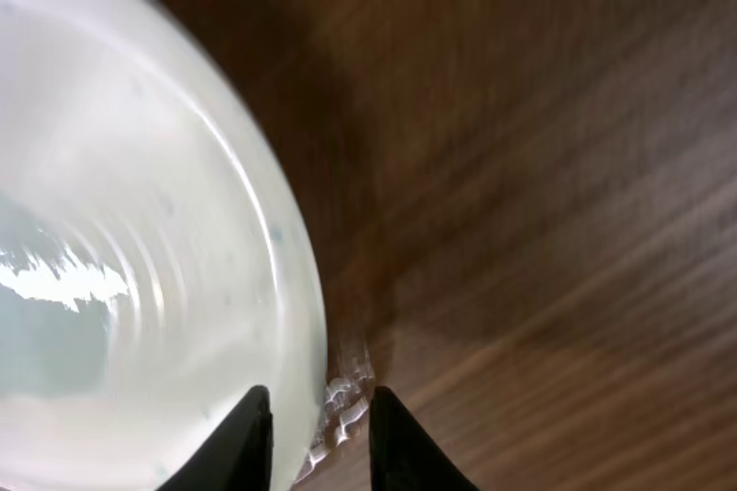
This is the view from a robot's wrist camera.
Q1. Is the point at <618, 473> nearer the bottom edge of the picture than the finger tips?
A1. yes

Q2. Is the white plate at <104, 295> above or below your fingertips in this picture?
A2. above

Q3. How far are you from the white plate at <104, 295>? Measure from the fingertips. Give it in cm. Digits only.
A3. 6.7

